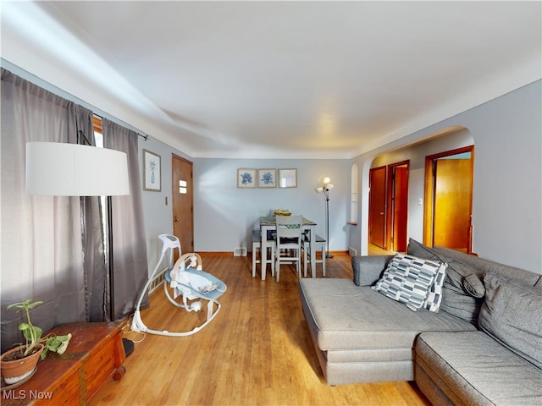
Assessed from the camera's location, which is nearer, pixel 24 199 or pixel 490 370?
pixel 490 370

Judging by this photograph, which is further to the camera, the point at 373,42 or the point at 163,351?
the point at 163,351

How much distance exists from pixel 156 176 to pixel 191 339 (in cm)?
217

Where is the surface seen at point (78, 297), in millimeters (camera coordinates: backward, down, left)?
(-1722, 721, 1471)

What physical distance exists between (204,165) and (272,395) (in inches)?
167

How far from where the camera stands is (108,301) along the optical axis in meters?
1.94

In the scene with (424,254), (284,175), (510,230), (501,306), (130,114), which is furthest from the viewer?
(284,175)

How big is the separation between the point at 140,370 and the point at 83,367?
56 cm

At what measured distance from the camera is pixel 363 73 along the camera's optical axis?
69.4 inches

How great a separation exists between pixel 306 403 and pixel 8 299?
1848 millimetres

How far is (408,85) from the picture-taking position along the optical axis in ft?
6.41

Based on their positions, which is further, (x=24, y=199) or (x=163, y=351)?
(x=163, y=351)

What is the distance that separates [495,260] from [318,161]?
138 inches

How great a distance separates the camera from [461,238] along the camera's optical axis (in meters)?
4.06

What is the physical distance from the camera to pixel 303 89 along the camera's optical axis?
2035 millimetres

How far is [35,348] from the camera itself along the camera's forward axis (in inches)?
46.2

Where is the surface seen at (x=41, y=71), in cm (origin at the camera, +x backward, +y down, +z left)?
(-152, -89, 155)

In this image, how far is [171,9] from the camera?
1144 millimetres

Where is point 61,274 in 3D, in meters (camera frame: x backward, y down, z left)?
(-1.61, 0.51, 1.50)

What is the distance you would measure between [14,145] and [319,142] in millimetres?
3682

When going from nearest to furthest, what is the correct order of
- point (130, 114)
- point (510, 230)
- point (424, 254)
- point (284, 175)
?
point (510, 230)
point (424, 254)
point (130, 114)
point (284, 175)

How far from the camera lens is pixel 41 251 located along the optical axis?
147cm

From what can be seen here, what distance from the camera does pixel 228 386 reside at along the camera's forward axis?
5.07 ft
